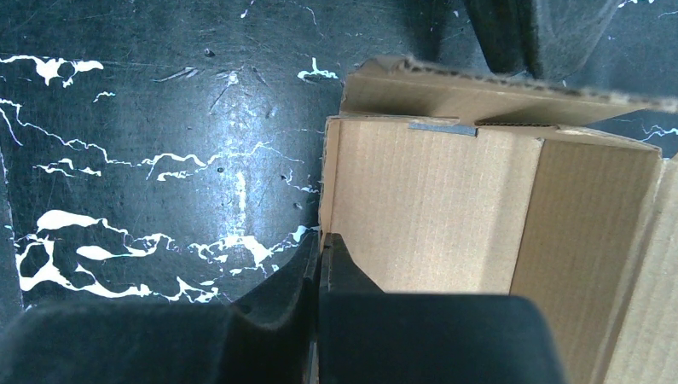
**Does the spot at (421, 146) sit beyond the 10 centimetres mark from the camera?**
Yes.

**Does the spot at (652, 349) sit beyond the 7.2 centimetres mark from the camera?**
Yes.

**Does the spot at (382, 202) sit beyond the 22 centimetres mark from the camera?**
No.

